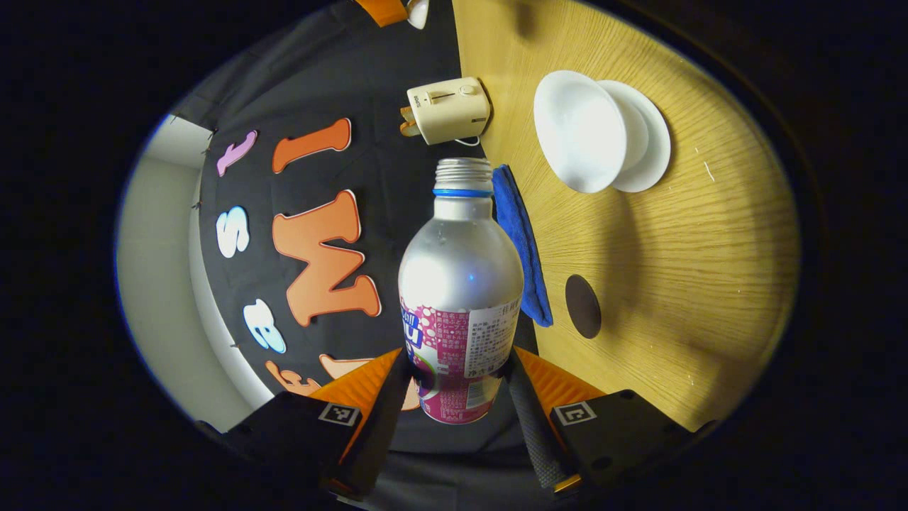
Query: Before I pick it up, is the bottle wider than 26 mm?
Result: yes
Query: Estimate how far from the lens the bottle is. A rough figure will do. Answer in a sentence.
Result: I'd say 87 mm.
